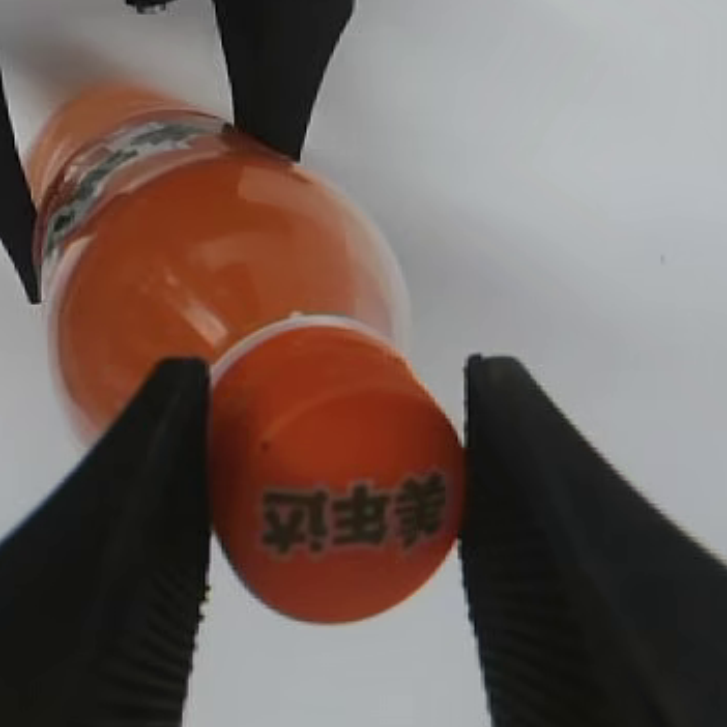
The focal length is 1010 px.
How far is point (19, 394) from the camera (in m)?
0.342
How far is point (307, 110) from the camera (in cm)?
24.7
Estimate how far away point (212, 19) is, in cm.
34.3
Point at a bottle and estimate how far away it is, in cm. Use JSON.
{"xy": [187, 243], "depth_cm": 15.5}
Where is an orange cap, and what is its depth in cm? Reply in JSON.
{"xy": [334, 456], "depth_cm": 11.0}
